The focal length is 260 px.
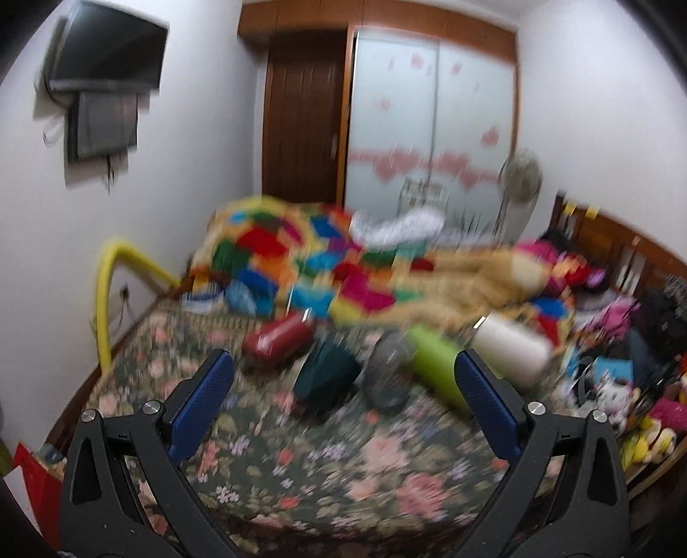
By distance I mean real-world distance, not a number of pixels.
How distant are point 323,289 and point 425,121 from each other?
1.868m

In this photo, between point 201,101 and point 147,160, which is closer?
point 147,160

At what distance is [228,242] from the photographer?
0.789 metres

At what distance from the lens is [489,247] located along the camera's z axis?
0.839 m

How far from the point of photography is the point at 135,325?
1.080m

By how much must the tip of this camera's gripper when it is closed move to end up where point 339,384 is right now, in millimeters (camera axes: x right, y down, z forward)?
(-6, 102, 187)

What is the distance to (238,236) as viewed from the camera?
79.5cm

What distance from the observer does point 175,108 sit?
3.750ft

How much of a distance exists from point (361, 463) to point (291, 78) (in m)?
3.100

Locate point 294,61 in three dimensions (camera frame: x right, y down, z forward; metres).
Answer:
(-0.543, -2.318, 2.106)

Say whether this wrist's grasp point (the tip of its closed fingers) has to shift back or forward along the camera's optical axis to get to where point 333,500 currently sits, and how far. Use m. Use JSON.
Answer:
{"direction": "forward", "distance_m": 0.080}

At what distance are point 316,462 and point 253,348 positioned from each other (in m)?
0.176

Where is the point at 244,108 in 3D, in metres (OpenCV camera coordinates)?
(-1.005, -1.676, 2.109)

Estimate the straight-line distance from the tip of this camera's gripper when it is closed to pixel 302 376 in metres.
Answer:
0.210

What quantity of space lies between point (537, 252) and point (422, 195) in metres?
0.924

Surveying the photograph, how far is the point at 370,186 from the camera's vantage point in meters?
2.137

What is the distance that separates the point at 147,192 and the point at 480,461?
5.511 feet

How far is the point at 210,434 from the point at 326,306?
1.457 feet

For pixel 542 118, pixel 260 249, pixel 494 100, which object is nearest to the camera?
pixel 260 249

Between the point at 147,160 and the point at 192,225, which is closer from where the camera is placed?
the point at 147,160

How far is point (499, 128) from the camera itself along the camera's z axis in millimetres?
1765

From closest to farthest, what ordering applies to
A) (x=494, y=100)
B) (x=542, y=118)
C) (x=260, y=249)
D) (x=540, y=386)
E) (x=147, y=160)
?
(x=540, y=386)
(x=260, y=249)
(x=147, y=160)
(x=542, y=118)
(x=494, y=100)

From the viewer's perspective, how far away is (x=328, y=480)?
0.763ft

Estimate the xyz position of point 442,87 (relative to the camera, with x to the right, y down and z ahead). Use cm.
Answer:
(81.6, -157.9, 167.9)

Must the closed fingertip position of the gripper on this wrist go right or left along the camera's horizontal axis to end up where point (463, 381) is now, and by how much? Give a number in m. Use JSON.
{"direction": "right", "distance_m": 0.053}

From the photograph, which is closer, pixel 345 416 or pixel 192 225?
pixel 345 416

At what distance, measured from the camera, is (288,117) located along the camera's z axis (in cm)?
240.7
